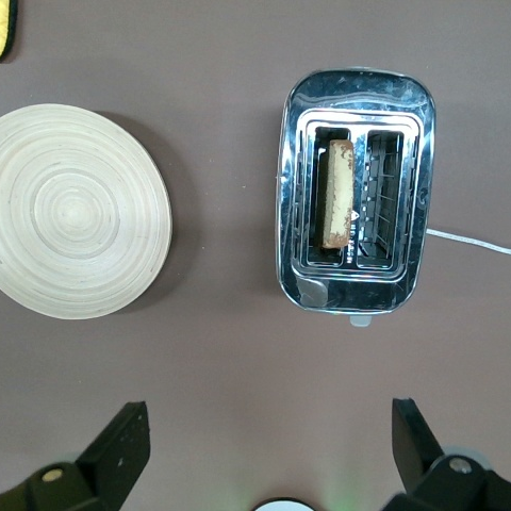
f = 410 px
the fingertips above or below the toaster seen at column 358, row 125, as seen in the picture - below
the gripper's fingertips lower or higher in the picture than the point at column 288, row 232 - lower
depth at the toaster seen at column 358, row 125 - 40 centimeters
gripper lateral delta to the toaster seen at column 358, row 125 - right 7 centimeters
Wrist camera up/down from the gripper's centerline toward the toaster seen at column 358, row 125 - up
